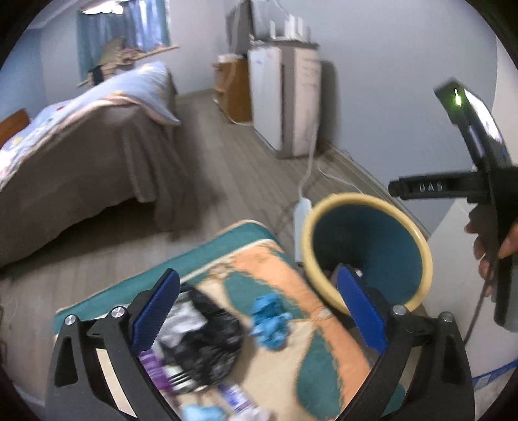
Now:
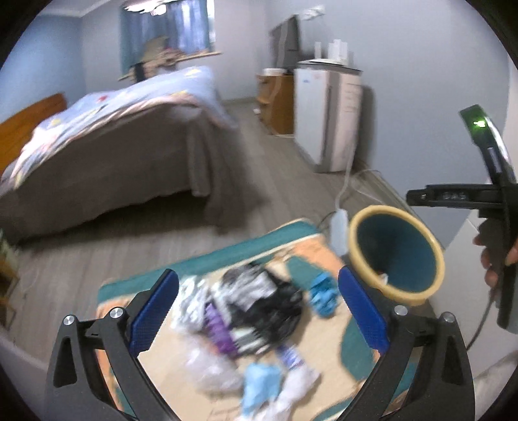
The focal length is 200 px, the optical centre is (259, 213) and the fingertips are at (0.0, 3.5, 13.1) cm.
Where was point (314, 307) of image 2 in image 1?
[258, 339]
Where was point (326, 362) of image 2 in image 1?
[280, 401]
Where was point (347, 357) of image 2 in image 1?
[305, 395]
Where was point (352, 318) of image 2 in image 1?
[310, 348]
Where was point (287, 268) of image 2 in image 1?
[225, 289]
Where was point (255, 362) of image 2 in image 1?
[198, 400]
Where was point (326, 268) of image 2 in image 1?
[275, 285]
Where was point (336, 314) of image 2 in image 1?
[288, 345]
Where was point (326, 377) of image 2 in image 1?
[281, 418]
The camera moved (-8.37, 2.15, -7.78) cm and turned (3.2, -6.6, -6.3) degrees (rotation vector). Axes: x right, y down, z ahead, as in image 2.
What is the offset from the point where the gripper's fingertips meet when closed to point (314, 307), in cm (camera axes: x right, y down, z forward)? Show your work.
Same point in image 1: (258, 339)
Lens distortion: too large to triangulate
Depth ≈ 28.8 cm
Right of the camera ≈ 8.8 cm
Down from the camera ≈ 15.1 cm
From the fingertips = (right, down, depth) - fingertips = (8.8, 15.1, 28.8) - (0.0, 3.5, 13.1) = (8.8, 11.6, 15.7) cm
If I closed now, would that point be between the fingertips? no
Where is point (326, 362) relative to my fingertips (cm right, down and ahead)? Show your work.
Same point in image 1: (280, 401)
Lens distortion: too large to triangulate
Depth ≈ 22.6 cm
Right of the camera ≈ 10.0 cm
Down from the camera ≈ 22.3 cm
From the fingertips = (right, down, depth) - fingertips = (10.0, 22.3, 22.6) - (0.0, 3.5, 13.1) = (10.0, 18.8, 9.5) cm
If I closed now, would that point be between the fingertips? no
